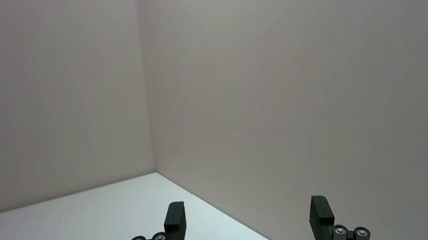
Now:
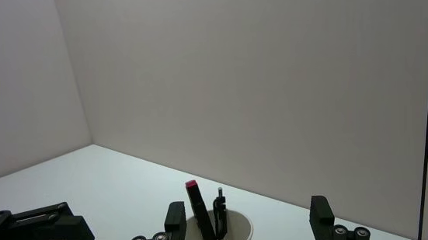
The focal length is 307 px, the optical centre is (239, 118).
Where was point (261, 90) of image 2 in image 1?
[340, 146]
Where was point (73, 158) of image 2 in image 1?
[134, 186]
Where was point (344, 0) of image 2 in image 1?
out of view
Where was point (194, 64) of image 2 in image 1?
[263, 105]
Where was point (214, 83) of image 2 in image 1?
[283, 129]
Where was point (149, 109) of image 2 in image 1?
[212, 147]
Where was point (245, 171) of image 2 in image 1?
[310, 239]
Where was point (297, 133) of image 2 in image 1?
[385, 209]
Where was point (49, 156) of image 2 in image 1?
[113, 180]
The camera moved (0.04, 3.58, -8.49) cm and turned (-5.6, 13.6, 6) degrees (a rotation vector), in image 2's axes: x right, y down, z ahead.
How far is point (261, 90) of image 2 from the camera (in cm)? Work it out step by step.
Match in image 1: (340, 146)
Lens distortion: small
Corrected for the turn = (340, 146) rotated by (5.6, -13.6, -6) degrees = (264, 109)
Parallax in y = 109 - 90 = 19 px
Pixels from centre = 109 - 118 = -9 px
Depth = (focal length · move down - pixels from centre · move ahead) / parallax = (307 · 3.58 - (-9) · (-8.49)) / 19 = (1099.06 - 76.41) / 19 = 1022.65 / 19 = 53.8 cm
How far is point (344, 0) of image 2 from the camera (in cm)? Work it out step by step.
Match in image 1: out of view, so can't triangulate
Depth by eye ≈ 40.6 cm
